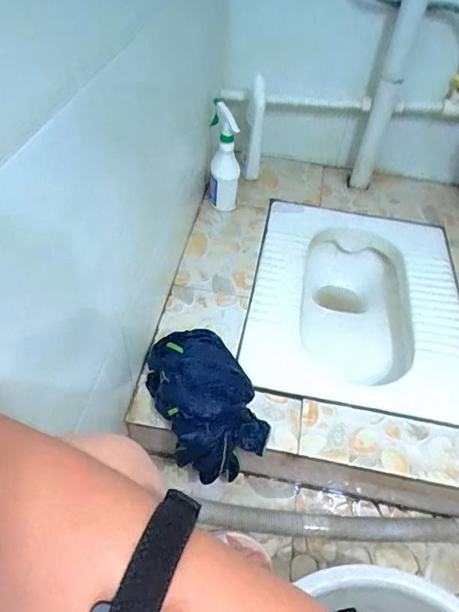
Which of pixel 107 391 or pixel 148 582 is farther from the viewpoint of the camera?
pixel 107 391

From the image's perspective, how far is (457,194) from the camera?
1093 millimetres

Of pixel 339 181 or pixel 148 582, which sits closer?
pixel 148 582

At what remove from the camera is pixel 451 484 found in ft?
2.11

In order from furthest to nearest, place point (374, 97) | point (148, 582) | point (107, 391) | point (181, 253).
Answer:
1. point (374, 97)
2. point (181, 253)
3. point (107, 391)
4. point (148, 582)

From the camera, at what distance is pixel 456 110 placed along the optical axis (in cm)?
102.1

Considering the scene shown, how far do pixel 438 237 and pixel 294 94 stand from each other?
0.54m

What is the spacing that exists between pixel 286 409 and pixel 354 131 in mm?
787

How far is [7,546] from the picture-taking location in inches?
7.35

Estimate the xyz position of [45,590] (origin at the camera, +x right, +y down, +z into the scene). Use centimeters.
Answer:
(-7.8, 12.0, 18.7)

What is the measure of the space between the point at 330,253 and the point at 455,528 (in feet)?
1.97

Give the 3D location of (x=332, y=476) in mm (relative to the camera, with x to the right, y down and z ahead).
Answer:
(168, 278, 720)

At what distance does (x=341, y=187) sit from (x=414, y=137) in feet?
0.66

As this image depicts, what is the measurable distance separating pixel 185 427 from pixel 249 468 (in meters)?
0.17

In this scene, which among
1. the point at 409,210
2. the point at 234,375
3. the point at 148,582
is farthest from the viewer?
the point at 409,210

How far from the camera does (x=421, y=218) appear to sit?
1081 mm

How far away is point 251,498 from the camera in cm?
69.9

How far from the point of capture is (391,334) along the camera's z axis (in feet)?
3.16

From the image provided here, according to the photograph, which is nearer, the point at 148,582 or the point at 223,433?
the point at 148,582

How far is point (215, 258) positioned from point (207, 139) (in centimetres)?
27.3

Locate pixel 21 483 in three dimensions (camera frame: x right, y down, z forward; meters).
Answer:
(-0.094, 0.080, 0.200)

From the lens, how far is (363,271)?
1036 mm

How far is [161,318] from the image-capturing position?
807mm
